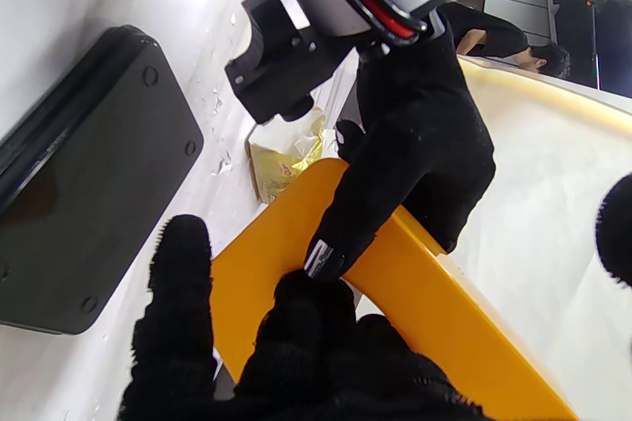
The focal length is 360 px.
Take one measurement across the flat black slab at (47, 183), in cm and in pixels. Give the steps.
True size ≈ 10.3 cm
Edge pixels: (1, 140), (131, 262)
Size in pixels = sqrt((131 - 1)^2 + (262 - 140)^2) = 178 px
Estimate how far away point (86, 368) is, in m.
0.260
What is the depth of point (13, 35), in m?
0.149
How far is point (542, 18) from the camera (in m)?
3.303
